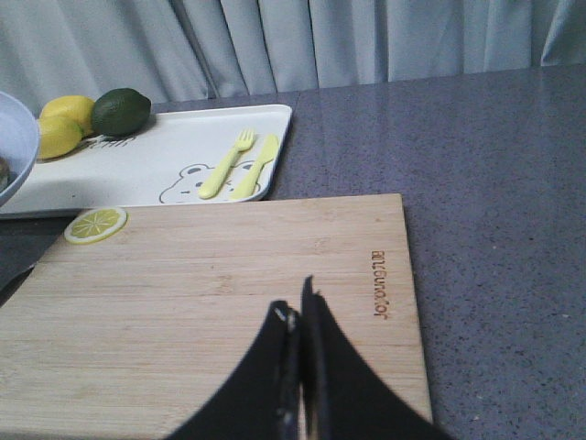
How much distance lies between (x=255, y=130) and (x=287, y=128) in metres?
0.046

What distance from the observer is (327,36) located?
2.290ft

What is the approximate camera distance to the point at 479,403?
0.864ft

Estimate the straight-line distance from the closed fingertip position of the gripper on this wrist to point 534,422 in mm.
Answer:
206

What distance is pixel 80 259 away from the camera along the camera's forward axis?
41.1 centimetres

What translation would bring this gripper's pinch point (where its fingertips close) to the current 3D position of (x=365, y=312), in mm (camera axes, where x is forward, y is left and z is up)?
(194, -49, -39)

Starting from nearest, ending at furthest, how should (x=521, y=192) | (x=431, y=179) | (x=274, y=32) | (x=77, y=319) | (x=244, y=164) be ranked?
(x=77, y=319) < (x=521, y=192) < (x=431, y=179) < (x=244, y=164) < (x=274, y=32)

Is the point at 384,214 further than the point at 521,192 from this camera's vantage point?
No

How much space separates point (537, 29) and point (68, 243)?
2.266ft

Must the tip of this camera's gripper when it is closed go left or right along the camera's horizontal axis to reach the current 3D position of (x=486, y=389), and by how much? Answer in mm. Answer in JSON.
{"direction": "right", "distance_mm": 114}

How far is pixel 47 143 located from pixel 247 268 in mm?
411

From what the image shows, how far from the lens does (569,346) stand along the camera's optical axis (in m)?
0.286

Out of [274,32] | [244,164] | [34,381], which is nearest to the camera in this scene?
[34,381]

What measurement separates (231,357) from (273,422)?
24.3 cm

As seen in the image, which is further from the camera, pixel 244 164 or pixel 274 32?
pixel 274 32

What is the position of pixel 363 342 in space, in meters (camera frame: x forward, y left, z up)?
(0.290, -0.047, -0.085)

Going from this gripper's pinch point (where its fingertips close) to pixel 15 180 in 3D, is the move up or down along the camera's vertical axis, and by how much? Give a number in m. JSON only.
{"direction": "up", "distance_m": 0.058}

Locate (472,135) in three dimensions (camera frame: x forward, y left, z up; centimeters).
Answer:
(54.1, -21.7, 8.8)

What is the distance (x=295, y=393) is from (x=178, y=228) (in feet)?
1.183

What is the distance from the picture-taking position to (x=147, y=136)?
66.7cm

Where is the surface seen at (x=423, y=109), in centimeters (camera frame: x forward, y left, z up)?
(62.2, -18.3, 13.7)

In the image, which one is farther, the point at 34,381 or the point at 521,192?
the point at 521,192

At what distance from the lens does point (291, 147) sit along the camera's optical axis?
22.95 inches

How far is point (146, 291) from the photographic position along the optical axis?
0.361m

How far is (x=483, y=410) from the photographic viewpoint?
259 mm

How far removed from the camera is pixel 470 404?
10.37 inches

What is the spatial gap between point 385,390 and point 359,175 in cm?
43.5
